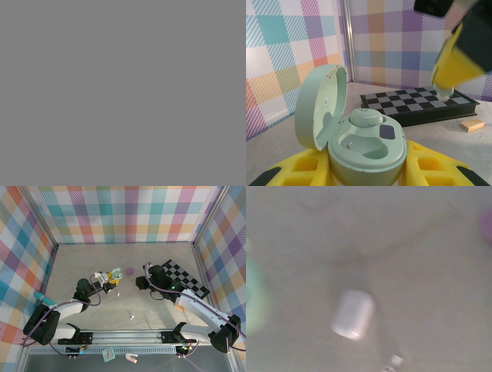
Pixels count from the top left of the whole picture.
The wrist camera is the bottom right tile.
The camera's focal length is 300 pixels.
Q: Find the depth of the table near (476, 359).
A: approximately 29.3 centimetres
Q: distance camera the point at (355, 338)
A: approximately 36.5 centimetres
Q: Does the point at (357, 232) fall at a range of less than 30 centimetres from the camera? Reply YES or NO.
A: NO
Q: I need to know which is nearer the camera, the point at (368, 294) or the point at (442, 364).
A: the point at (442, 364)
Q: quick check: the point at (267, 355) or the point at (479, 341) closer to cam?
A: the point at (479, 341)
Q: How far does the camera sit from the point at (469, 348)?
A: approximately 30.0 centimetres
